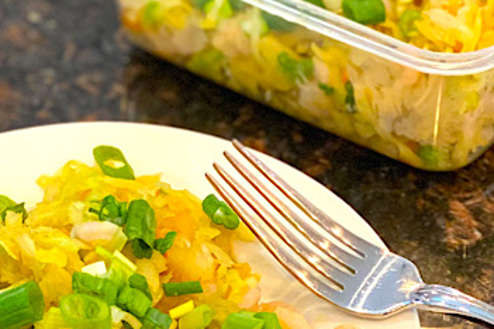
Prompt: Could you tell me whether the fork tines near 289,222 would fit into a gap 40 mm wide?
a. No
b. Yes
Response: b

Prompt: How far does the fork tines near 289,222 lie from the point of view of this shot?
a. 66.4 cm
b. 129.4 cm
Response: a

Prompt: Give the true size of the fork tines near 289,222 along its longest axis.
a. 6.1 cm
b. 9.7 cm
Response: a

